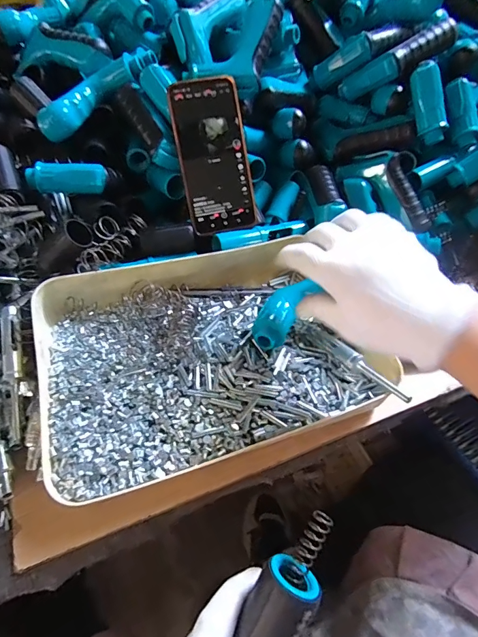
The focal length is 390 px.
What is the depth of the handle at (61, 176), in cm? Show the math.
Edges: (24, 175), (108, 178)
Actual size parallel to the image plane ≈ 9.2 cm
Apparent size = sqrt((108 - 24)^2 + (178 - 175)^2) = 84 px
Distance = focal length * actual size / apparent size = 390 * 9.2 / 84 = 42.7 cm
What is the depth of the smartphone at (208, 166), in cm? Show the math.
Edges: (199, 79), (225, 231)
Actual size parallel to the image plane ≈ 17.6 cm
Apparent size = sqrt((225 - 199)^2 + (231 - 79)^2) = 154 px
Distance = focal length * actual size / apparent size = 390 * 17.6 / 154 = 44.6 cm
